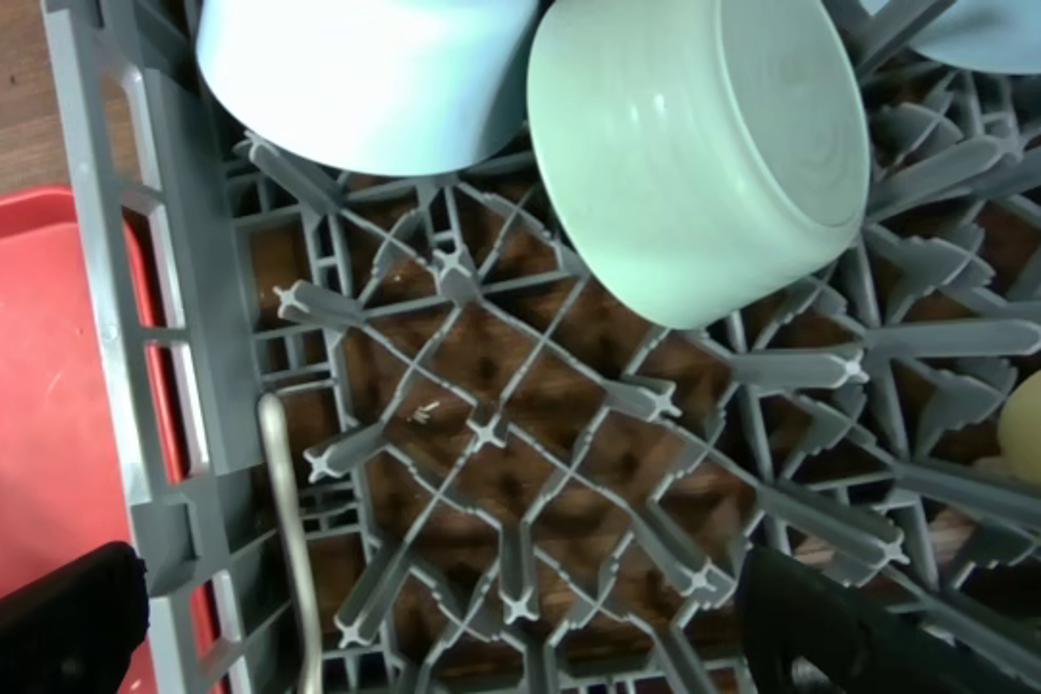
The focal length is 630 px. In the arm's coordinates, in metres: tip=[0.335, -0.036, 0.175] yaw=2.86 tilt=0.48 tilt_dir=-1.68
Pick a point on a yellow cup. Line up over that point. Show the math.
Yellow cup: at (1038, 434)
Where the gripper would land: (476, 444)
Offset right in the picture ~ 0.192 m
Offset up in the picture ~ 0.010 m
Picture right, in the arm's axes = (cos(yaw), sin(yaw)) = (cos(2.86), sin(2.86)) = (-0.961, 0.278)
Picture up, in the arm's axes = (-sin(yaw), cos(yaw)) = (-0.278, -0.961)
Move = offset right * picture right + offset up * picture up = 0.192 * (-0.961, 0.278) + 0.010 * (-0.278, -0.961) = (-0.187, 0.044) m
New position = tip + move = (0.335, -0.036) + (-0.187, 0.044) = (0.148, 0.008) m
Distance to move = sqrt((-0.187)**2 + 0.044**2) = 0.192 m
Lined up before the move (within 0.02 m)? 0.192 >= 0.02, so no
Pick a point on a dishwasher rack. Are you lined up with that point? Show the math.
Dishwasher rack: at (484, 417)
Where the gripper would land: (476, 444)
Offset right in the picture ~ 0.003 m
Offset up in the picture ~ 0.010 m
Picture right, in the arm's axes = (cos(yaw), sin(yaw)) = (cos(2.86), sin(2.86)) = (-0.961, 0.278)
Picture up, in the arm's axes = (-sin(yaw), cos(yaw)) = (-0.278, -0.961)
Move = offset right * picture right + offset up * picture up = 0.003 * (-0.961, 0.278) + 0.010 * (-0.278, -0.961) = (-0.006, -0.009) m
New position = tip + move = (0.335, -0.036) + (-0.006, -0.009) = (0.329, -0.045) m
Distance to move = sqrt((-0.006)**2 + (-0.009)**2) = 0.011 m
Lined up (within 0.02 m)? 0.011 < 0.02, so yes
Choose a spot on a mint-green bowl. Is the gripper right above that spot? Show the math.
Mint-green bowl: at (706, 143)
Where the gripper would land: (476, 444)
Offset right in the picture ~ 0.060 m
Offset up in the picture ~ 0.087 m
Picture right, in the arm's axes = (cos(yaw), sin(yaw)) = (cos(2.86), sin(2.86)) = (-0.961, 0.278)
Picture up, in the arm's axes = (-sin(yaw), cos(yaw)) = (-0.278, -0.961)
Move = offset right * picture right + offset up * picture up = 0.060 * (-0.961, 0.278) + 0.087 * (-0.278, -0.961) = (-0.082, -0.067) m
New position = tip + move = (0.335, -0.036) + (-0.082, -0.067) = (0.253, -0.103) m
Distance to move = sqrt((-0.082)**2 + (-0.067)**2) = 0.106 m
Lined up (within 0.02 m)? 0.106 >= 0.02, so no
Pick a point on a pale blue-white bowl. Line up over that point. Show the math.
Pale blue-white bowl: at (359, 78)
Where the gripper would land: (476, 444)
Offset right in the picture ~ -0.031 m
Offset up in the picture ~ 0.116 m
Picture right, in the arm's axes = (cos(yaw), sin(yaw)) = (cos(2.86), sin(2.86)) = (-0.961, 0.278)
Picture up, in the arm's axes = (-sin(yaw), cos(yaw)) = (-0.278, -0.961)
Move = offset right * picture right + offset up * picture up = -0.031 * (-0.961, 0.278) + 0.116 * (-0.278, -0.961) = (-0.002, -0.120) m
New position = tip + move = (0.335, -0.036) + (-0.002, -0.120) = (0.333, -0.156) m
Distance to move = sqrt((-0.002)**2 + (-0.120)**2) = 0.120 m
Lined up before the move (within 0.02 m)? 0.120 >= 0.02, so no
